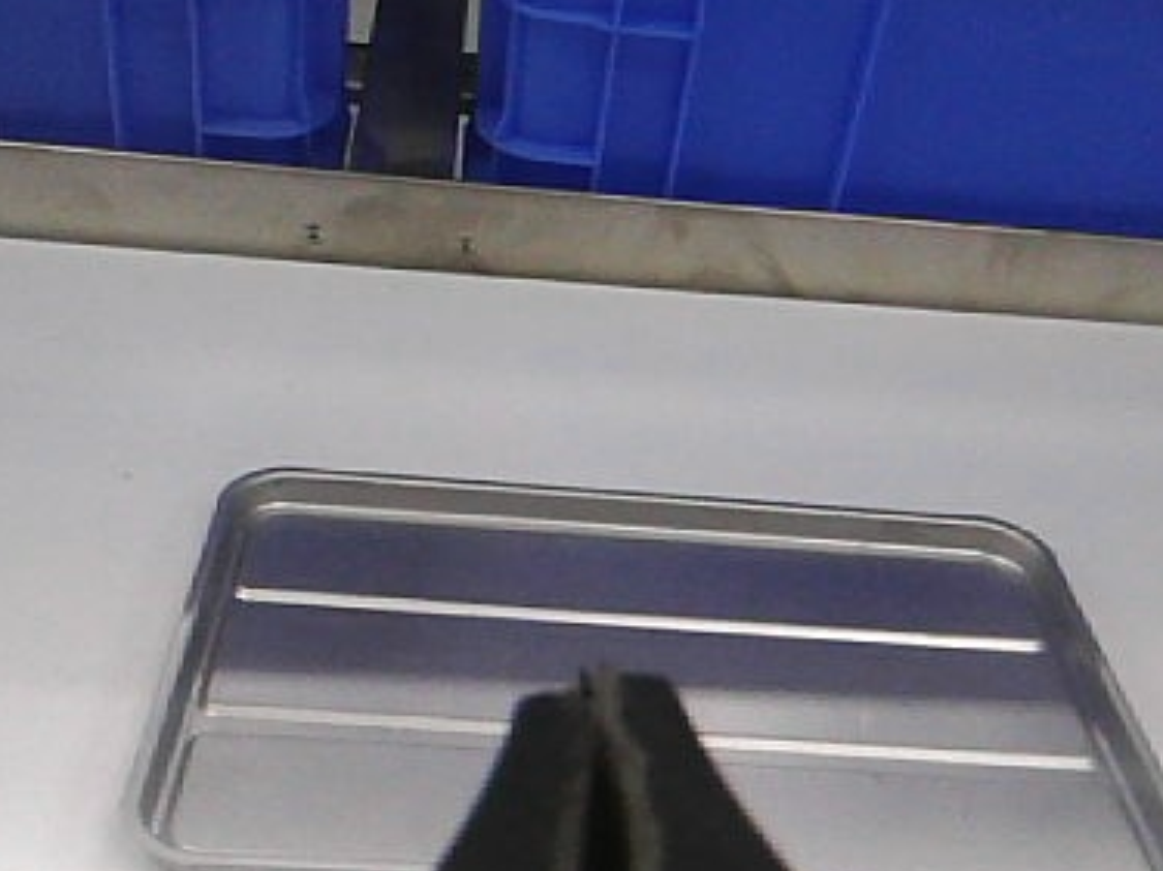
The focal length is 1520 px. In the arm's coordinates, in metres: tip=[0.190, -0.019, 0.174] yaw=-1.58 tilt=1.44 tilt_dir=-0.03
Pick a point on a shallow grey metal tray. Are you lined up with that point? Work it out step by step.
Shallow grey metal tray: at (894, 680)
Going straight down, the gripper lands: below the image
Error right in the image ~ 0.092 m
Error up in the image ~ 0.227 m
Image right, in the arm's axes = (cos(yaw), sin(yaw)) = (cos(-1.58), sin(-1.58)) = (-0.009, -1.000)
Image up, in the arm's axes = (-sin(yaw), cos(yaw)) = (1.000, -0.009)
Move = error right * image right + error up * image up = 0.092 * (-0.009, -1.000) + 0.227 * (1.000, -0.009) = (0.226, -0.094) m
Target = tip + move = (0.190, -0.019) + (0.226, -0.094) = (0.416, -0.113) m
Distance to move = sqrt(0.226**2 + (-0.094)**2) = 0.245 m
Lined up (within 0.02 m)? 0.245 >= 0.02, so no
